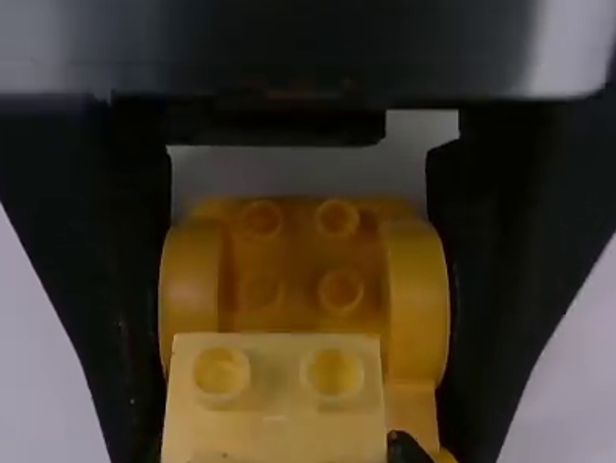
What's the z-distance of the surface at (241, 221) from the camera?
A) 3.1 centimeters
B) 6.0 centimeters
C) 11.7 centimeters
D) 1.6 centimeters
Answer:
C) 11.7 centimeters
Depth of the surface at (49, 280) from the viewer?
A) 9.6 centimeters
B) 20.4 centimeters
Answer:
A) 9.6 centimeters
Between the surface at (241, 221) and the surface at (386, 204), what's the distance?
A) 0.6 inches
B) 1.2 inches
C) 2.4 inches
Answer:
B) 1.2 inches
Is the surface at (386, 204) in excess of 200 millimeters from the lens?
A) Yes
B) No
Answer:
B) No
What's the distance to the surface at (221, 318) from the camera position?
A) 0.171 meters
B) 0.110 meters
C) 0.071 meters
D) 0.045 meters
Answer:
B) 0.110 meters
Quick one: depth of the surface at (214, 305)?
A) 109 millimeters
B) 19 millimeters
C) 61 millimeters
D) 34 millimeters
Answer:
A) 109 millimeters
